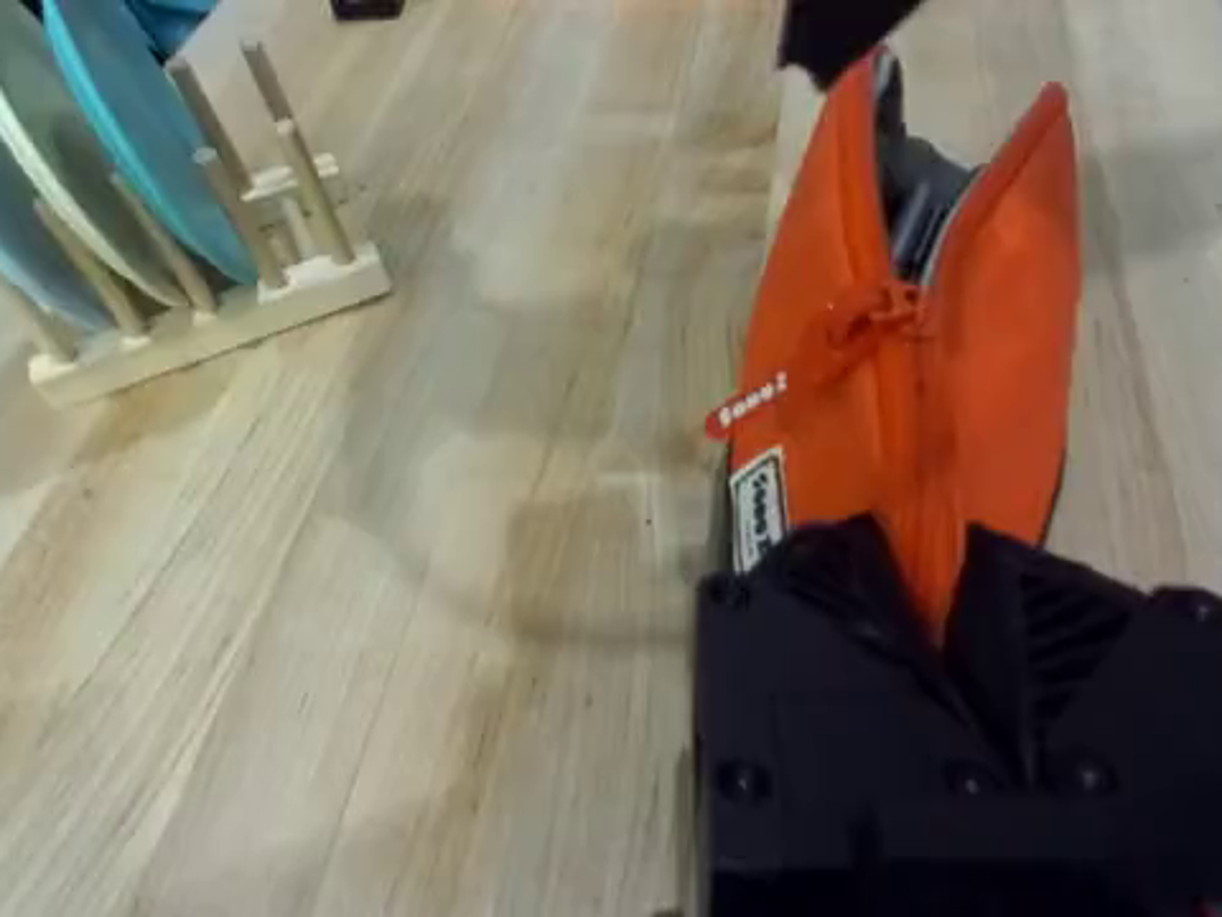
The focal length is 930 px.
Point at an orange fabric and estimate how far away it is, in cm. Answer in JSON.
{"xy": [902, 378], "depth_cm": 19.8}
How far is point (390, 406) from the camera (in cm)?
32.6
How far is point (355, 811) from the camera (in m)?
0.24
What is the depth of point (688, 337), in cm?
34.0
